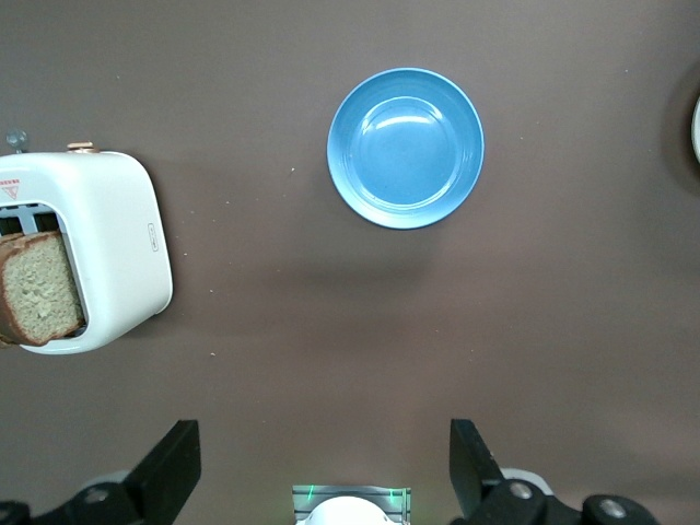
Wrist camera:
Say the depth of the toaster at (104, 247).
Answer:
0.467 m.
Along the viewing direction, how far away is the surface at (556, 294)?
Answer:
0.599 m.
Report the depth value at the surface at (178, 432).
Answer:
0.138 m.
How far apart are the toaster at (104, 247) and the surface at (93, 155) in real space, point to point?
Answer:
0.125 m.
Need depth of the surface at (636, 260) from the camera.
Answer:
0.582 m.
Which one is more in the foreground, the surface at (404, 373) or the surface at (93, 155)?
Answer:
The surface at (93, 155).
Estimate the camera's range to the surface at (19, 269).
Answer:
0.407 m.
